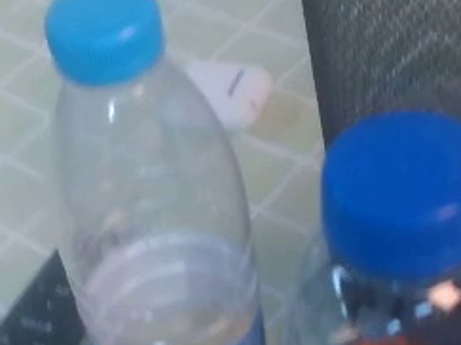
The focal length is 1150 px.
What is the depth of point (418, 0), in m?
0.330
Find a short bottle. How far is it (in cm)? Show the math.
Position in the image: (156, 224)
Endpoints: (64, 262), (248, 235)
Size in pixels = sqrt((248 - 64)^2 + (262 - 235)^2) = 186 px
Real size: about 6.0 cm
Distance = focal length * real size / size in pixels = 1150 * 6.0 / 186 = 37.1 cm
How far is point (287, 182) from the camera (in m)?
0.592
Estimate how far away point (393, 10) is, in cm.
34.1
